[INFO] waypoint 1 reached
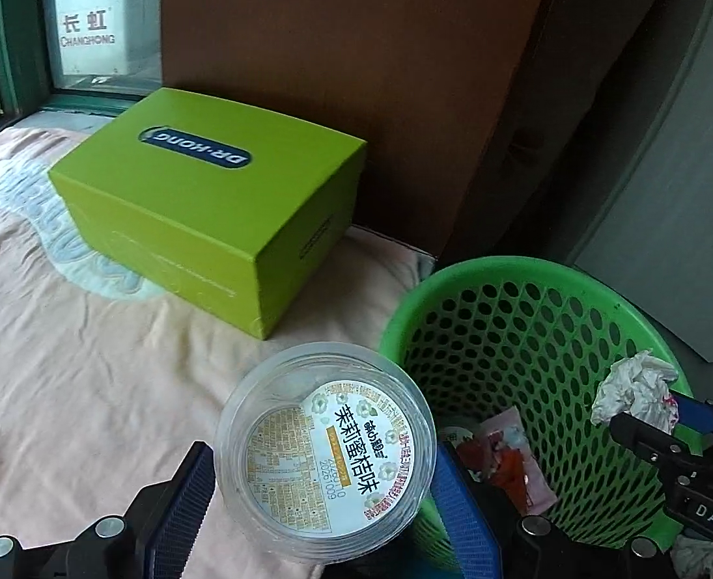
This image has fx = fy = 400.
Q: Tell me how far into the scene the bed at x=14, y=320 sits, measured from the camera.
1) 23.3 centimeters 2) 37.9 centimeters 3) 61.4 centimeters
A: 1) 23.3 centimeters
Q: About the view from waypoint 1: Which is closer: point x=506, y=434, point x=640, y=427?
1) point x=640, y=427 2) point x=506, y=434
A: 1) point x=640, y=427
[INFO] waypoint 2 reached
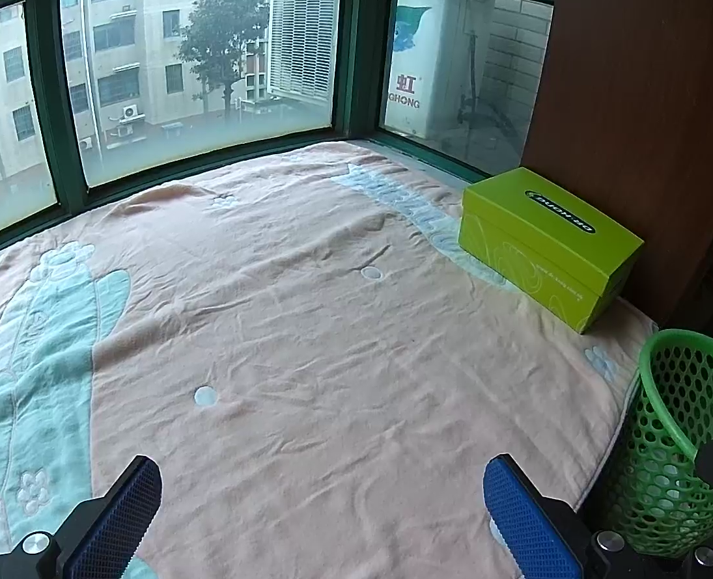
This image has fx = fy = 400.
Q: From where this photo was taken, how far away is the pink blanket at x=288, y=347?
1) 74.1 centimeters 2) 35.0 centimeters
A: 2) 35.0 centimeters
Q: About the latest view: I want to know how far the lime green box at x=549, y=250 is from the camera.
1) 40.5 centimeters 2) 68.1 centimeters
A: 1) 40.5 centimeters
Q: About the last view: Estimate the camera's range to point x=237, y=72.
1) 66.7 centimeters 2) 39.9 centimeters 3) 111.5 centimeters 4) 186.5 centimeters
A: 1) 66.7 centimeters
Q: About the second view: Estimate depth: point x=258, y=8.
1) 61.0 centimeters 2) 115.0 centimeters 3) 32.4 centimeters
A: 1) 61.0 centimeters
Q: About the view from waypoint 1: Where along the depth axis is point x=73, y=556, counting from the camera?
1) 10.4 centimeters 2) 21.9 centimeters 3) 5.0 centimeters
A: 3) 5.0 centimeters
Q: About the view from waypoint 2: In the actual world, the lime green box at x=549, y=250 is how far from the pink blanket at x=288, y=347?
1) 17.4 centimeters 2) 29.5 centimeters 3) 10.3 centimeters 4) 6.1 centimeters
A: 2) 29.5 centimeters
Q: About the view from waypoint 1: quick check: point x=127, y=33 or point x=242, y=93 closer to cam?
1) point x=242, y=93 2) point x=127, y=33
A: 1) point x=242, y=93
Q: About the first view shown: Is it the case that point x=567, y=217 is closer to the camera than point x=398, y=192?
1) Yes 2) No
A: 2) No
